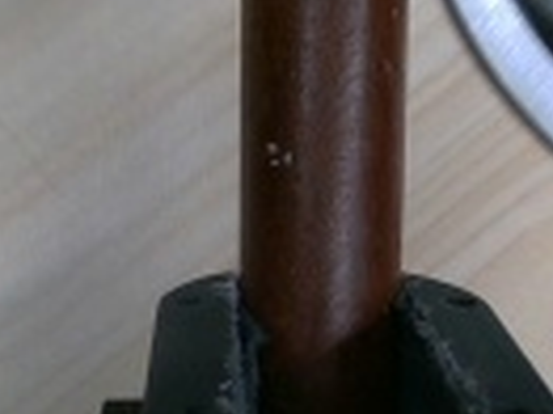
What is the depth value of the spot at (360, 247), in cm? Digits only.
9.3

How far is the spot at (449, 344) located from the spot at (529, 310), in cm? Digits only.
7.4

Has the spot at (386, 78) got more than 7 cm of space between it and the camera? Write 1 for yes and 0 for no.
1

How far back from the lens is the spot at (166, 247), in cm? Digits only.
15.3

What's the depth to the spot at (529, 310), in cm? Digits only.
15.7

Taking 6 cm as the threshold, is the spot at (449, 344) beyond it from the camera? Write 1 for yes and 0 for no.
1

